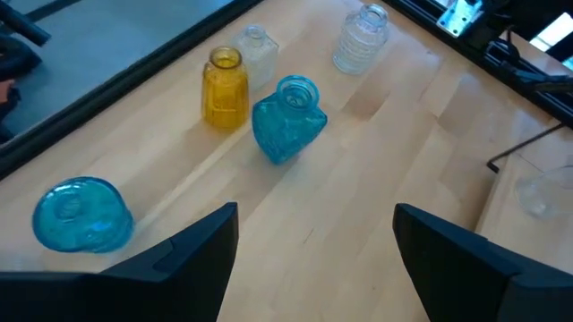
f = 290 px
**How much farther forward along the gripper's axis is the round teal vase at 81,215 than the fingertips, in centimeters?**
The round teal vase at 81,215 is 12 cm ahead.

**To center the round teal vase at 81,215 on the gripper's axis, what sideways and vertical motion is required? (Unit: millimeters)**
Move 191 mm to the left and 72 mm down.

